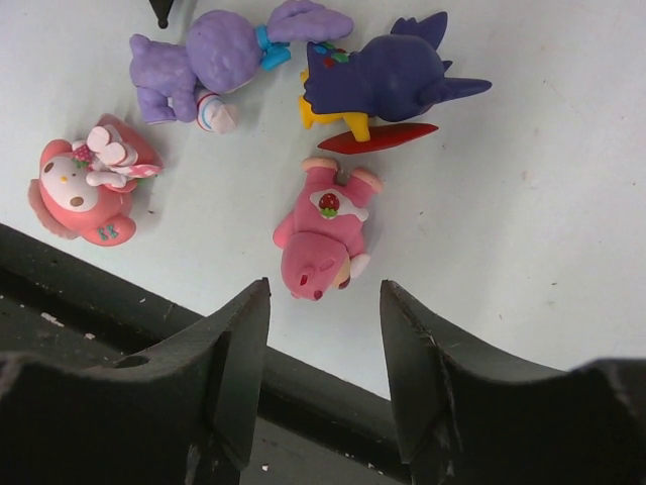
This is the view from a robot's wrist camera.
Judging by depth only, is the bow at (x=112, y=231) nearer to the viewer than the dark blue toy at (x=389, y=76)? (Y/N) N
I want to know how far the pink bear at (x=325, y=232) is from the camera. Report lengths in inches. About 6.9 in.
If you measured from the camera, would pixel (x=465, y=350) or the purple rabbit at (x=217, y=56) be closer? pixel (x=465, y=350)
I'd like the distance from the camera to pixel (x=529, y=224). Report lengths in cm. 18.8 cm.
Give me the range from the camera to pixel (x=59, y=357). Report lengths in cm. Somewhere near 23.4 cm.
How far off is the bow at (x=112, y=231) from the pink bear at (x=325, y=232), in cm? Looks like 10.0 cm.
